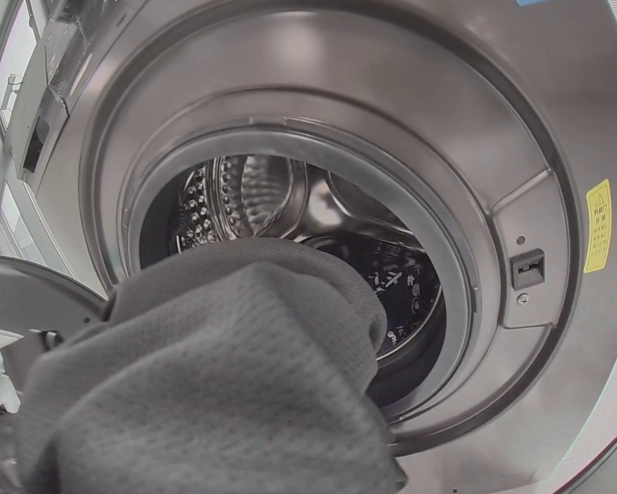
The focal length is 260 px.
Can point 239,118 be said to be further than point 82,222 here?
No

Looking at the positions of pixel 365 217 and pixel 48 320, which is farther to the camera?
pixel 365 217

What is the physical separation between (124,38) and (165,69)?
0.042 m

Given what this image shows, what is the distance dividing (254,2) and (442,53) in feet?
0.328

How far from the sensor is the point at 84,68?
129 mm

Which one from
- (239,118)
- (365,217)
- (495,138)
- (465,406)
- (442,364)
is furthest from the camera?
(365,217)

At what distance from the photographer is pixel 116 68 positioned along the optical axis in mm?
128

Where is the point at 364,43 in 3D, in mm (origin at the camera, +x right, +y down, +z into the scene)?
(32, -100, 107)

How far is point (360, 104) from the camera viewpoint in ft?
0.406

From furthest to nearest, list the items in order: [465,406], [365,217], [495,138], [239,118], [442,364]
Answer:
[365,217]
[465,406]
[442,364]
[239,118]
[495,138]

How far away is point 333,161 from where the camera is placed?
13.5 cm

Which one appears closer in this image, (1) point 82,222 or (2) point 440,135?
(2) point 440,135

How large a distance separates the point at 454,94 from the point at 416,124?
0.025m

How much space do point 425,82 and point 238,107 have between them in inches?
4.11

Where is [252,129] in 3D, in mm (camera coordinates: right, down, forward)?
(-31, -68, 137)

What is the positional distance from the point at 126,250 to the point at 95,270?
0.100m

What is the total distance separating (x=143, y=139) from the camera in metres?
0.165

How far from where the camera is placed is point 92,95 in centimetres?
14.2

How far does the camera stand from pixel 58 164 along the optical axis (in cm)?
19.3

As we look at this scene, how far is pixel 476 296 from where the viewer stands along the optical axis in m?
0.153

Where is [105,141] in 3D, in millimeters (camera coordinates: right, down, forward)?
(-178, -93, 173)

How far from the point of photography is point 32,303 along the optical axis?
0.609 ft

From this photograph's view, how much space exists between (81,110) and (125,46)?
8.0 centimetres
